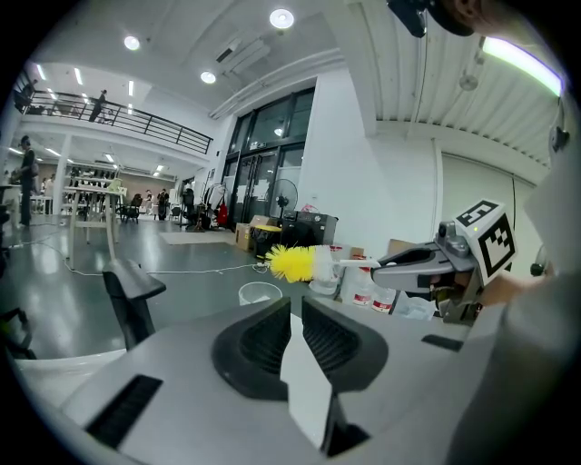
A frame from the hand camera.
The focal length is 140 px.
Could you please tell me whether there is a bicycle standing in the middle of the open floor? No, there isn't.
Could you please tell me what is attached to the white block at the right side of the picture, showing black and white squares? It is a square black-and-white fiducial marker, similar to a QR code.
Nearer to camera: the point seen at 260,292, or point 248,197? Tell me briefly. Looks like the point seen at 260,292.
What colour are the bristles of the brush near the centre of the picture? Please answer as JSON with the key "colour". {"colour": "yellow"}
